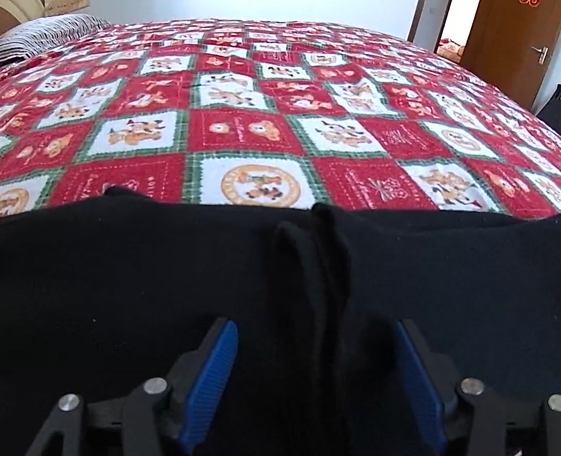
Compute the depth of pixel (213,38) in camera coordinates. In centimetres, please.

58.8 centimeters

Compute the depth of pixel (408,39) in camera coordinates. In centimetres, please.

190.6 centimeters

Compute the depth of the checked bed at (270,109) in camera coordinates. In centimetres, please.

28.7 centimeters

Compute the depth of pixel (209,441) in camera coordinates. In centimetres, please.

7.8 centimeters

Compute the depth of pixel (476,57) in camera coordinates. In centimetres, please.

198.2 centimeters

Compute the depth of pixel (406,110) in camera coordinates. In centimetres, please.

35.2 centimeters

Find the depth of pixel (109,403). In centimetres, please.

6.4 centimeters

